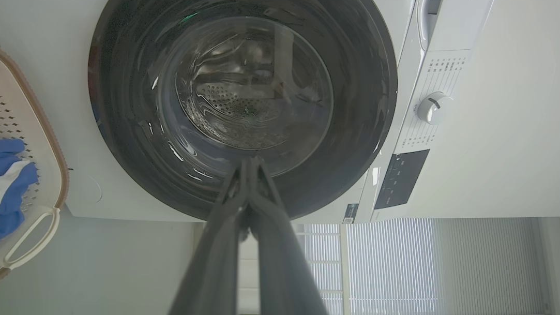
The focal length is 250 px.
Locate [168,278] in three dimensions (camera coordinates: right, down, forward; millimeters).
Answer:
(-584, 635, 1303)

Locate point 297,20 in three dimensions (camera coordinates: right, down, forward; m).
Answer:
(0.026, -0.202, 0.368)

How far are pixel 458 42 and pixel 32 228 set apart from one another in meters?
0.765

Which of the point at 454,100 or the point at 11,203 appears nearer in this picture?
the point at 11,203

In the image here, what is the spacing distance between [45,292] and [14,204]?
1.207 ft

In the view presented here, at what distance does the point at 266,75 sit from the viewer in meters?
0.451

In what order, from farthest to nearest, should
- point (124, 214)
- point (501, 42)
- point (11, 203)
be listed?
point (124, 214) → point (501, 42) → point (11, 203)

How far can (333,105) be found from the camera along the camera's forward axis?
1.453 feet

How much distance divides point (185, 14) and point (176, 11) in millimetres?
14

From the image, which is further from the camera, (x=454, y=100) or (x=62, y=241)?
(x=62, y=241)

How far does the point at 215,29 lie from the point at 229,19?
0.029 metres

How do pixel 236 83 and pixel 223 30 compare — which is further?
pixel 236 83

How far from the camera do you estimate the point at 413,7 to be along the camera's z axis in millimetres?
381

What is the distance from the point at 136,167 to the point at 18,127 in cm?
19.8

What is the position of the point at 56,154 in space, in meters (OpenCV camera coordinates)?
(-0.398, -0.004, 0.413)

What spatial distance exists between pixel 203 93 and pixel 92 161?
280mm

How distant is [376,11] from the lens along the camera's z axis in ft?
1.167

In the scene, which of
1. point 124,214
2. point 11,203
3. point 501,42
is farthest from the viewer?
point 124,214

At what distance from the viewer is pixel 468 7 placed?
391mm

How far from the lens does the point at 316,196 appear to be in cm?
50.9

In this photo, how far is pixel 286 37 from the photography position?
398 millimetres

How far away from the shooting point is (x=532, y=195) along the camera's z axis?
67.8cm

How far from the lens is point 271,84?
460mm
